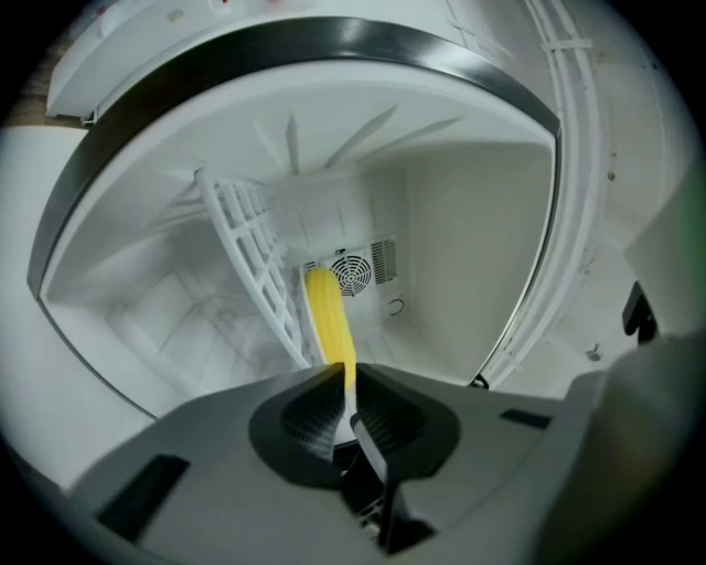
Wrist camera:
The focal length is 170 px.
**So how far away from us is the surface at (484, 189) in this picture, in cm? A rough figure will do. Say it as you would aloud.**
fourteen centimetres

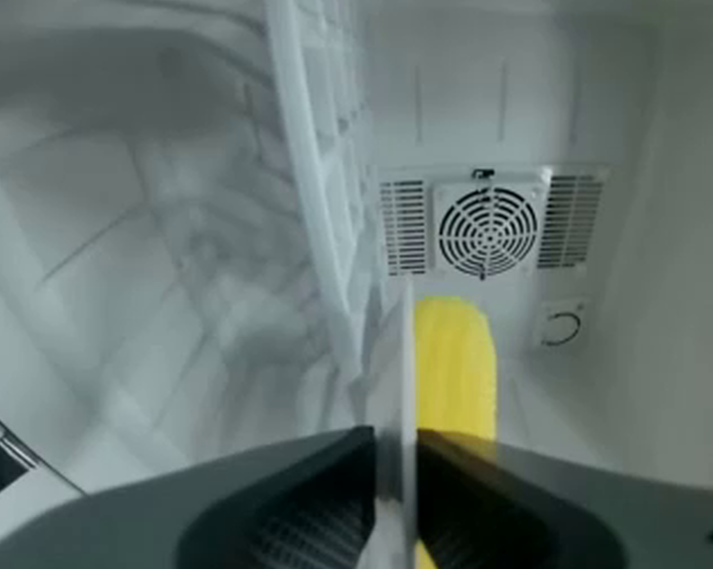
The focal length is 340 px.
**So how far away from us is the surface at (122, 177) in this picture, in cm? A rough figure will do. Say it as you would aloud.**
twenty-one centimetres

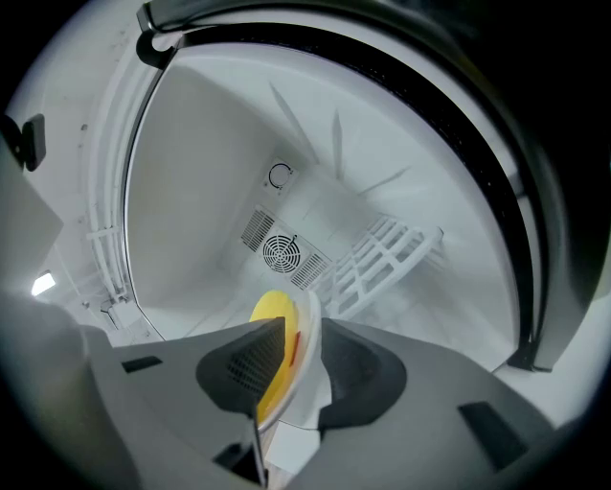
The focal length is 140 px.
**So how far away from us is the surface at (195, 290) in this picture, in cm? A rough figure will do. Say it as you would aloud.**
twenty-eight centimetres

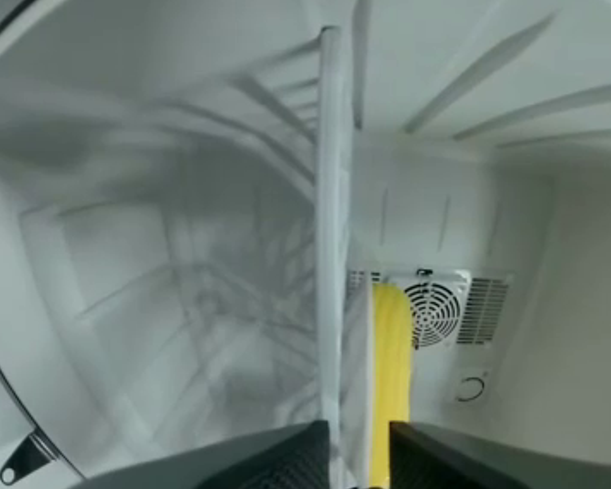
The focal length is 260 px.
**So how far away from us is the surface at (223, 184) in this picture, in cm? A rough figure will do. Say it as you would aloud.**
twenty-six centimetres

